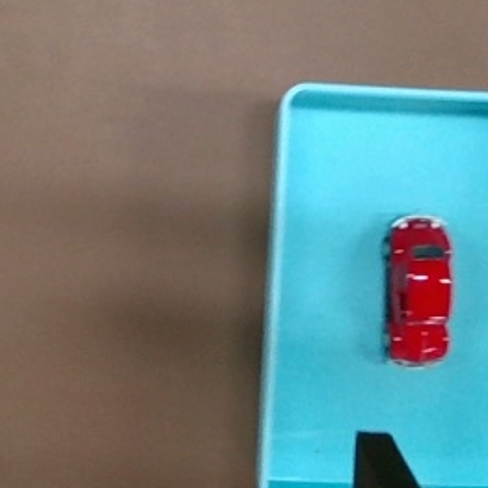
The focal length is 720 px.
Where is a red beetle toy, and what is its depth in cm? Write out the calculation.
Pixel: (418, 250)
Opposite edges: (417, 216), (420, 365)
Size in pixels = √((420 - 417)² + (365 - 216)²) = 149 px
Actual size ≈ 10.9 cm
Depth = focal length × actual size / size in pixels = 720 × 10.9 / 149 = 52.7 cm
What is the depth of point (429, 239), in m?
0.520
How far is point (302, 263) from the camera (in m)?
0.548
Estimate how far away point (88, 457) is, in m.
0.561
